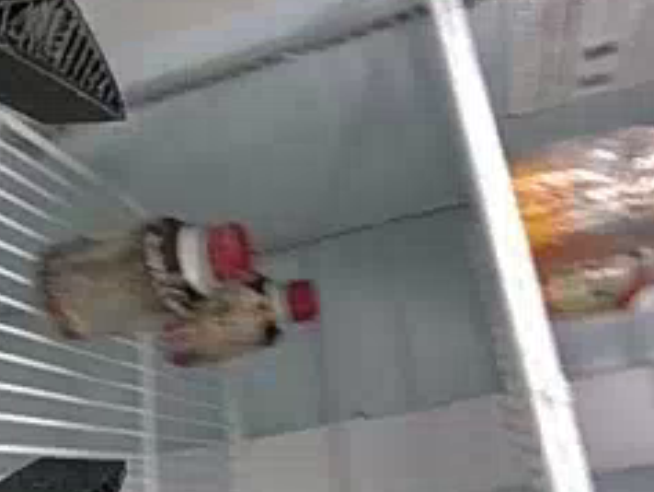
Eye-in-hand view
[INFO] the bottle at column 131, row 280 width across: 6 cm
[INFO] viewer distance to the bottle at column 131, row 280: 35 cm
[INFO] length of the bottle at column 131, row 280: 13 cm
